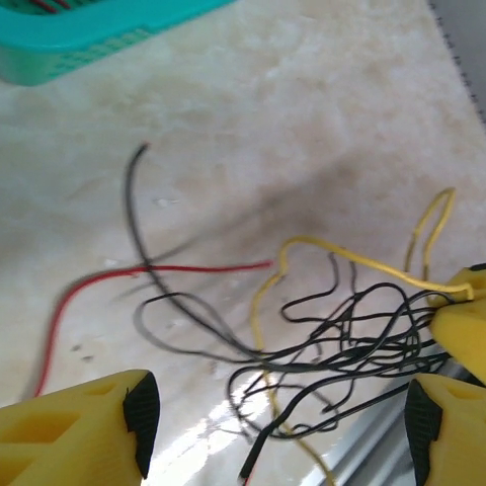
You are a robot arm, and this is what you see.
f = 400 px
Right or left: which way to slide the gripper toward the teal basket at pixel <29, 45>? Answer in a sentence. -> Relative to the end effector, the teal basket at pixel <29, 45> falls on the left.
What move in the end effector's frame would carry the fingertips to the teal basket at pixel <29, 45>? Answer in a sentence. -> Move 87 millimeters to the left, 75 millimeters up and 82 millimeters forward.
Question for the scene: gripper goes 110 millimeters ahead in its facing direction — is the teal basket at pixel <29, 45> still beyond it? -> No.
